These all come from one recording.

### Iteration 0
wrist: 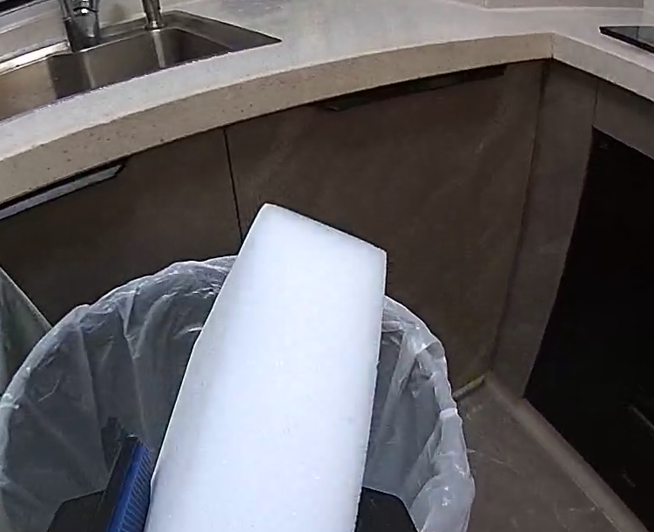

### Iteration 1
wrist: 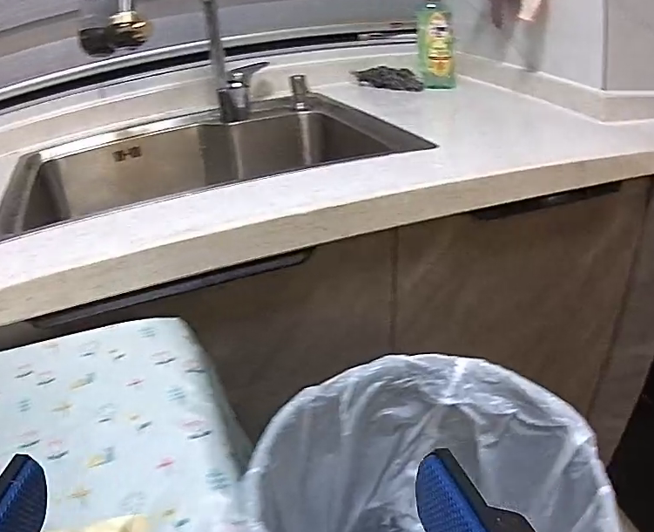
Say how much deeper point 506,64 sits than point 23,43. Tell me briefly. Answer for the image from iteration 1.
My estimate is 18.0 cm.
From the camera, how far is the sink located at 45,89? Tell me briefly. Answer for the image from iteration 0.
Roughly 79.9 cm.
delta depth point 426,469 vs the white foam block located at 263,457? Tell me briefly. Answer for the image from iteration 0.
Point 426,469 is 16.8 cm farther back.
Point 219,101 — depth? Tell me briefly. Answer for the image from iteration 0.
It's roughly 48.7 cm from the lens.
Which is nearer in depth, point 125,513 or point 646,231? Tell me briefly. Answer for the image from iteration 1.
Point 125,513 is nearer the lens.
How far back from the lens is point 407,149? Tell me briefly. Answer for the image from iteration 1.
Around 71.3 cm.
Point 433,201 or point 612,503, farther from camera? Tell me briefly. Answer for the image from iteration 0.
point 612,503
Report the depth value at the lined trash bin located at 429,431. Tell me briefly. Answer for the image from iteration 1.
The lined trash bin located at 429,431 sits about 43.9 cm away.
